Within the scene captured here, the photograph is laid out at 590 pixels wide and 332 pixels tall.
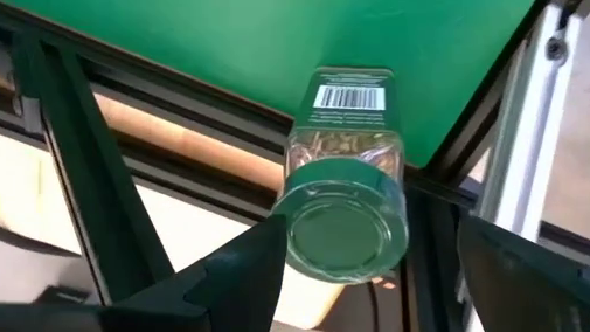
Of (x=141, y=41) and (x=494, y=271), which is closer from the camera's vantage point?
(x=494, y=271)

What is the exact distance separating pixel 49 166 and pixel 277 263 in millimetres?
251

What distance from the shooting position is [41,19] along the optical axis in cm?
22.3

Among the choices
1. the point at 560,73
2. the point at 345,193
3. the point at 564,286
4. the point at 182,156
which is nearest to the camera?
the point at 564,286

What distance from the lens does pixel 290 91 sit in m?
0.22

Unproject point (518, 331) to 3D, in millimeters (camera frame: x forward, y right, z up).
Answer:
(69, 43, -32)

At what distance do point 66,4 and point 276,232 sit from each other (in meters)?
0.20

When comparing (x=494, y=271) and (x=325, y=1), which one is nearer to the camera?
(x=494, y=271)

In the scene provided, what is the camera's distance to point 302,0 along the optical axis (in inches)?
7.35

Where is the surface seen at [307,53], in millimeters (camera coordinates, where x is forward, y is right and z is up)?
(203, 7, 60)

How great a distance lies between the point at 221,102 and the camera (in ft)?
0.74

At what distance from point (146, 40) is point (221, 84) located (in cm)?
4.6

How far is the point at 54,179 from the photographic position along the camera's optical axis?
0.957ft

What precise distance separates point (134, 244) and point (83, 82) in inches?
3.94

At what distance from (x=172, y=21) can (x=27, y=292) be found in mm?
345

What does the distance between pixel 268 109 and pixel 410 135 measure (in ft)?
0.28

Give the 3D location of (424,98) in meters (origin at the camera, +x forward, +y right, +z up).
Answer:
(0.203, 0.072, 0.037)

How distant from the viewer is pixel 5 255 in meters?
0.36

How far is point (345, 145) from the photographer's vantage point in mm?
137

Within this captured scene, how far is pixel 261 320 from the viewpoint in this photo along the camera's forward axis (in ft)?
0.29

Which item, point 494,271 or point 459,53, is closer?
point 494,271

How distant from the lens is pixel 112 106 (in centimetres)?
24.7

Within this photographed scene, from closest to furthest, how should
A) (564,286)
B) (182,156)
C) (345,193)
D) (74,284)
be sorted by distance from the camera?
(564,286)
(345,193)
(182,156)
(74,284)
